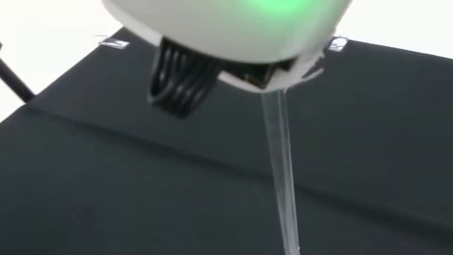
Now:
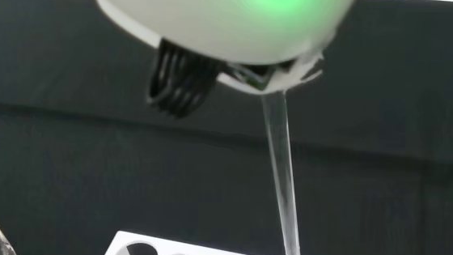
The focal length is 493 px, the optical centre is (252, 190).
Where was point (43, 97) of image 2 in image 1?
[186, 139]
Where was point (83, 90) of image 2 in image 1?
[225, 136]
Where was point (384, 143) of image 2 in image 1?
out of view
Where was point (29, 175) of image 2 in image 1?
[173, 219]
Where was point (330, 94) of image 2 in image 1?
out of view
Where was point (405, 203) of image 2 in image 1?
out of view
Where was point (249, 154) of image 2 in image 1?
[394, 231]
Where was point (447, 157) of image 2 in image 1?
out of view
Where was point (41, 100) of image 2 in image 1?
[185, 142]
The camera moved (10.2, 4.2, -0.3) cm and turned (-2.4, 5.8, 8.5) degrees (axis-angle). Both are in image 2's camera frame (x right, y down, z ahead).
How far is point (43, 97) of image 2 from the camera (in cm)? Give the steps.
Same point in image 1: (186, 139)
Lens distortion: small
Corrected for the turn = (186, 139) rotated by (2.4, -5.8, -8.5) degrees = (125, 131)
Disparity in x = 125 - 43 = 82 px
Pixels from centre = 125 - 252 = -127 px
Depth = (focal length × move right - pixels from centre × move ahead) / disparity = (493 × 10.2 - (-127) × (-0.3)) / 82 = (5028.6 - 38.1) / 82 = 4990.5 / 82 = 60.9 cm
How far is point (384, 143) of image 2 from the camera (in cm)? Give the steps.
Same point in image 1: out of view, so can't triangulate
Depth ≈ 53.6 cm
